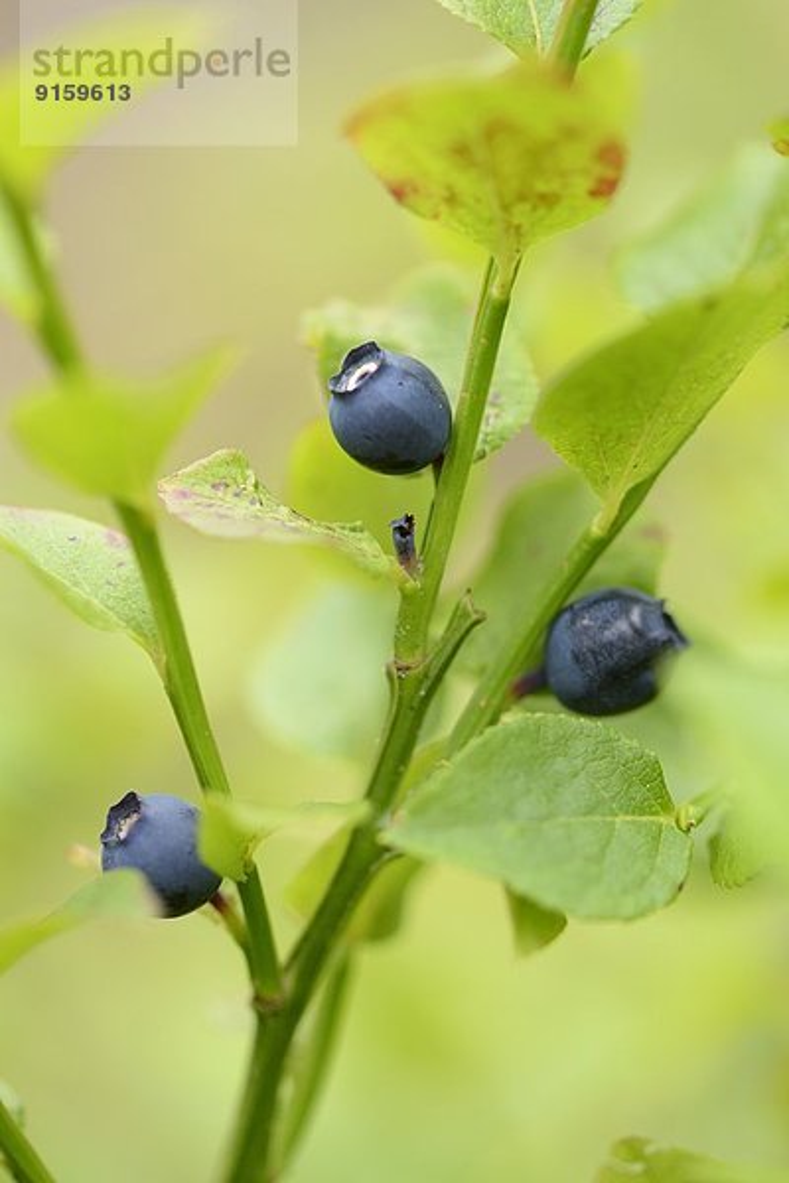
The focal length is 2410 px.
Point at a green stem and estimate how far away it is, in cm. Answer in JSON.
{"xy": [393, 742], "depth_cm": 13.1}
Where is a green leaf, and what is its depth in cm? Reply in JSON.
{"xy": [555, 817], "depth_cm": 11.9}
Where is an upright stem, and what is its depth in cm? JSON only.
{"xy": [196, 726], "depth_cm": 12.7}
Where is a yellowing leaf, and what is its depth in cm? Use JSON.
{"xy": [498, 152], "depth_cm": 11.7}
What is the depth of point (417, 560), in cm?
12.9
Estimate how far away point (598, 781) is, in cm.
12.4
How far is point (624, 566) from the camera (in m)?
0.15
